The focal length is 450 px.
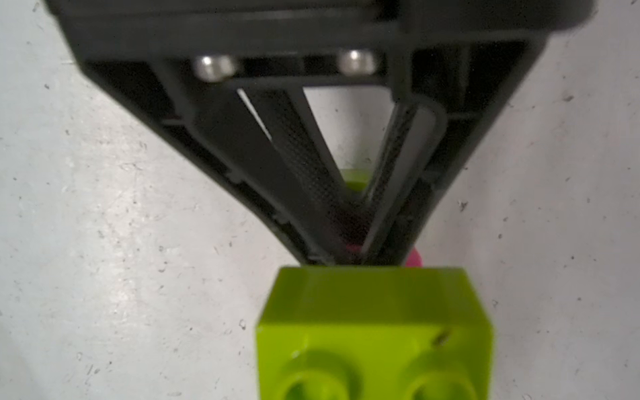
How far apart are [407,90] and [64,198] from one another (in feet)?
0.441

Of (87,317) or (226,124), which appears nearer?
(226,124)

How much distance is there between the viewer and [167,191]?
15.7cm

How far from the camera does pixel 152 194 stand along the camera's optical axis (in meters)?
0.157

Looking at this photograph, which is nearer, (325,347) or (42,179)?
(325,347)

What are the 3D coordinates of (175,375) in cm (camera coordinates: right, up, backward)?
(-5.1, -6.0, -17.1)

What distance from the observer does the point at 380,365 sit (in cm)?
6.2

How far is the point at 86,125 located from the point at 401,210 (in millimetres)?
112

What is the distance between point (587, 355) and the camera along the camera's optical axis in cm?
17.0

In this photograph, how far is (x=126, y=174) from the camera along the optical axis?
156 millimetres

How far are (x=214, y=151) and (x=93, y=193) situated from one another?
3.76 inches

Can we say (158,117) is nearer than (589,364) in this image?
Yes

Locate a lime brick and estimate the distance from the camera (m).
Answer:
[373, 362], 0.062 m

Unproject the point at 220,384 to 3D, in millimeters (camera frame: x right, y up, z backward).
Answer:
(-35, -64, -172)

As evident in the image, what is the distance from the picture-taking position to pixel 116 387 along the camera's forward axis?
0.567 ft

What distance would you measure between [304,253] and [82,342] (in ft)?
0.348

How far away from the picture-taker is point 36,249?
0.162m

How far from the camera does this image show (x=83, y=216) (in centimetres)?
15.9
